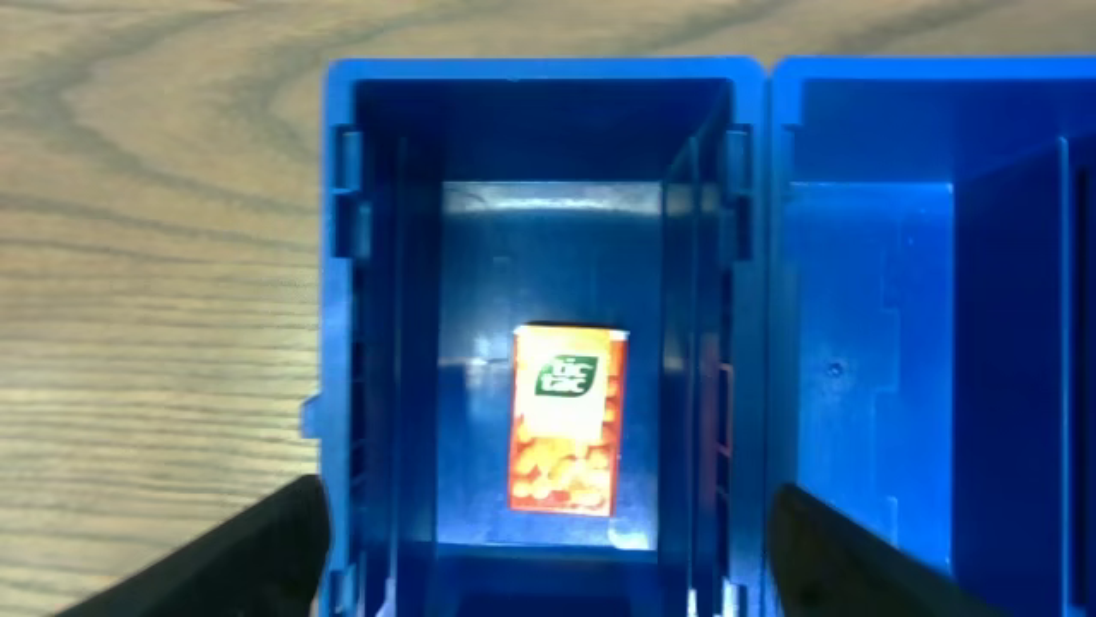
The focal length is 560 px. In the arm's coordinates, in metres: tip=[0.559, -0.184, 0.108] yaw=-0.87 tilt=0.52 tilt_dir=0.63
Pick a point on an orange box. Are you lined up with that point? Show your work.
Orange box: pixel (569, 357)
Going straight down, the gripper lands at: (542, 445)
Gap right in the image ~ 0.008 m
Gap up in the image ~ 0.026 m
Image right, in the arm's axes = (cos(yaw), sin(yaw)) = (cos(-0.87), sin(-0.87)) = (0.645, -0.764)
Image up, in the arm's axes = (-sin(yaw), cos(yaw)) = (0.764, 0.645)
Move = gap right * image right + gap up * image up = 0.008 * (0.645, -0.764) + 0.026 * (0.764, 0.645) = (0.025, 0.011) m
New position = tip + move = (0.559, -0.184) + (0.025, 0.011) = (0.584, -0.173) m
Length of the move = sqrt(0.025**2 + 0.011**2) = 0.027 m
Lined up (within 0.02 m)? 0.027 >= 0.02, so no
